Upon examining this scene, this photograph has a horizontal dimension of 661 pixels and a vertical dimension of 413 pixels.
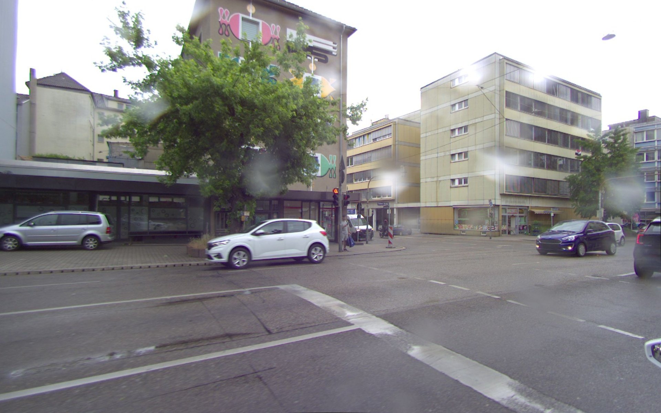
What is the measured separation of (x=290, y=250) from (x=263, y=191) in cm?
452

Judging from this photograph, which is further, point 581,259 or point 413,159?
point 413,159

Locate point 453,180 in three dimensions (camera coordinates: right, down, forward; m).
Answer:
(14.77, -3.30, 41.59)

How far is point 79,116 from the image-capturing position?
40112 mm

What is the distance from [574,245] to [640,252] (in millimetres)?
6956

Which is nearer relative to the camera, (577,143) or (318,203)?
(318,203)

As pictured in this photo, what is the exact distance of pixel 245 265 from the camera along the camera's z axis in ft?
34.1

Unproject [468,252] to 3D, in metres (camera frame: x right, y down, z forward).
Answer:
(5.70, 1.78, 14.33)

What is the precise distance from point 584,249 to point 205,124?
16.0 m

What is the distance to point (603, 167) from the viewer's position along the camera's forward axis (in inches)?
1483

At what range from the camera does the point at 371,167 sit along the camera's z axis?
5549cm

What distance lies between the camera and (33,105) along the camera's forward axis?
37718 millimetres

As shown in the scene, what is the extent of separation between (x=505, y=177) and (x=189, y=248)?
3509 cm

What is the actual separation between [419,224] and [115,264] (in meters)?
40.3

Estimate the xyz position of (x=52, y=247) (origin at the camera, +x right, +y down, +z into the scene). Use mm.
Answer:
(-12107, 1584, 14634)

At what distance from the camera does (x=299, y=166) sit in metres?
15.4

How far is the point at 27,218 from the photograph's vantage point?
14.1 metres

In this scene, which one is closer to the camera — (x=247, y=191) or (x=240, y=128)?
(x=240, y=128)

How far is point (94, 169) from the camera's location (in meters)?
18.1

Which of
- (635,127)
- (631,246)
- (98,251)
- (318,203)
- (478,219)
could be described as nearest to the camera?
(631,246)

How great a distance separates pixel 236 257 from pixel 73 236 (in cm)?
946

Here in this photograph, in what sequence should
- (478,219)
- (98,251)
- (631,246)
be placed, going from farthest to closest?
(478,219) → (98,251) → (631,246)

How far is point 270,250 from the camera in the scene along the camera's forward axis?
10.7m
